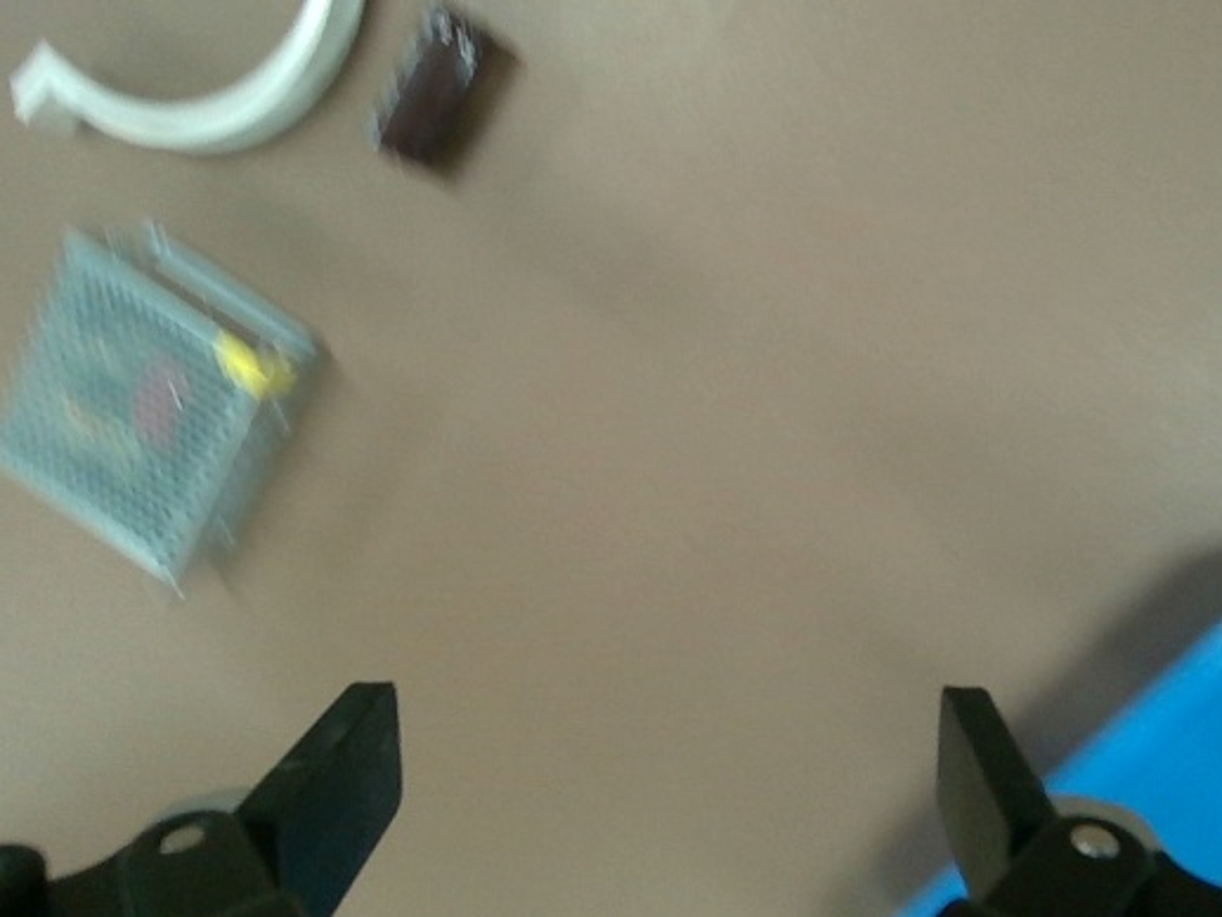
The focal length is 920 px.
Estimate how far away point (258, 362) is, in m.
0.369
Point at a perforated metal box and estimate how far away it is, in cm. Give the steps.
Pixel: (164, 379)
Endpoints: (87, 525), (211, 265)
Apparent size = √((211 - 87)² + (525 - 265)²) = 288 px
Physical size ≈ 12.8 cm
Depth = focal length × physical size / apparent size = 920 × 12.8 / 288 = 40.9 cm
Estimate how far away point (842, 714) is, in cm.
39.0
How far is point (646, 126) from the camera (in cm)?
36.2
